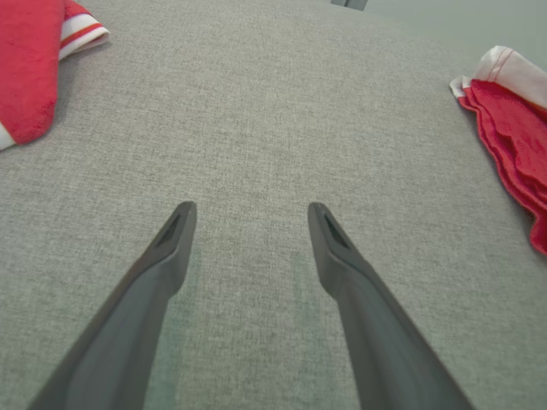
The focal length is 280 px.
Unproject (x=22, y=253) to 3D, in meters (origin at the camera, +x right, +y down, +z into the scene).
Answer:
(-0.101, 0.020, 0.101)

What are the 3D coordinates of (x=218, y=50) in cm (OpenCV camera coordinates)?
(-4.0, -11.4, 19.6)

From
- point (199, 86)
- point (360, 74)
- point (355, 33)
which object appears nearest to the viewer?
point (199, 86)

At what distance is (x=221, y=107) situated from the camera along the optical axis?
0.538ft

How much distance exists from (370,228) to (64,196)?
146 mm

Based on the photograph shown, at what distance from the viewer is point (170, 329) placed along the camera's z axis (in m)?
0.103

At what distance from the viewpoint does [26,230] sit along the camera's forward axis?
0.104m

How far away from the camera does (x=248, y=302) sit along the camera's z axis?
114 millimetres

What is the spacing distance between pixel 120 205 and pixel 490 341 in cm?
17.6

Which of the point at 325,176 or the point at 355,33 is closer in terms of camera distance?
the point at 325,176

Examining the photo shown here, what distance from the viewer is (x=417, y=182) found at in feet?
0.547

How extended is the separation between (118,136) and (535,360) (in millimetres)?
226

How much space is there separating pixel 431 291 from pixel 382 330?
8.6 centimetres

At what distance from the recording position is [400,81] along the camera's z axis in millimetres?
225

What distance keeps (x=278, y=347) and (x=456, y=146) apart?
172 mm

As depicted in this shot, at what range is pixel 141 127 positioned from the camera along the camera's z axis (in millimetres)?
142

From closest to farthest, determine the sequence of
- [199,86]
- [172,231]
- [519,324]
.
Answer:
[172,231]
[519,324]
[199,86]

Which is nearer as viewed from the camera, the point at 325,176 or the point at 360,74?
the point at 325,176

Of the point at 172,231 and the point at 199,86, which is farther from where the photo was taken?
the point at 199,86

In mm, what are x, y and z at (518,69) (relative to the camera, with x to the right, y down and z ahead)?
(170, -94, 200)

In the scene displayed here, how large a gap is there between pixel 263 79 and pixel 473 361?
189 millimetres

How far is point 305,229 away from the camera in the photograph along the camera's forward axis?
13.5cm

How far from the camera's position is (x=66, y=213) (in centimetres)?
11.2
